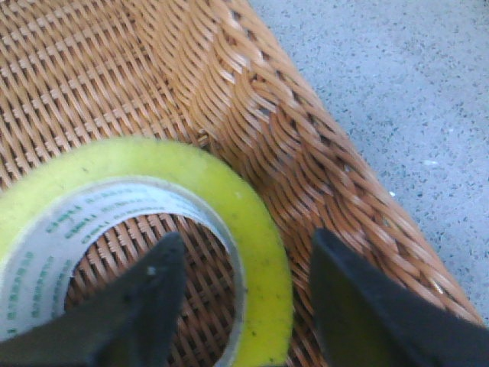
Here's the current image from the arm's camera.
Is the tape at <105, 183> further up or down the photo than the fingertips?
Up
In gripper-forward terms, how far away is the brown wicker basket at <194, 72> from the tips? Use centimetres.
Around 8.9 cm
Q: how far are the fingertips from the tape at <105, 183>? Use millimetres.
Around 58 mm
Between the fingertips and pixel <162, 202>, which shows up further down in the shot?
The fingertips
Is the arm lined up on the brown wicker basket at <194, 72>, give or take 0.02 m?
No
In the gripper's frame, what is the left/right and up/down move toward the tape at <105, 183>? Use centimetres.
4.8 cm to the left and 2.0 cm up
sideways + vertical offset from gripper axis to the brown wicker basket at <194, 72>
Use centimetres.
2.3 cm to the left and 5.1 cm up
